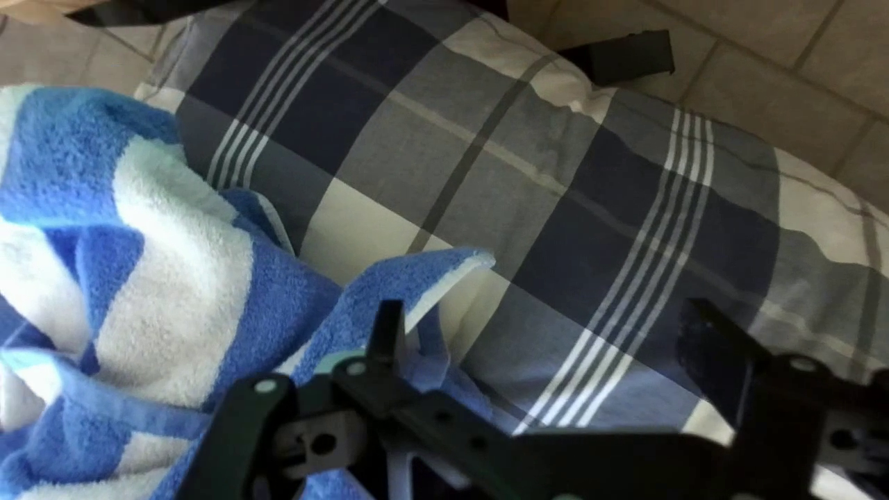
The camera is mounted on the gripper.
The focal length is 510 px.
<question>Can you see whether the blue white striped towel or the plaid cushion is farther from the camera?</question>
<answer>the plaid cushion</answer>
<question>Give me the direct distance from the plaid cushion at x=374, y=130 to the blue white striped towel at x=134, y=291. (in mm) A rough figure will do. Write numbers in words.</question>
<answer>one hundred ninety-two millimetres</answer>
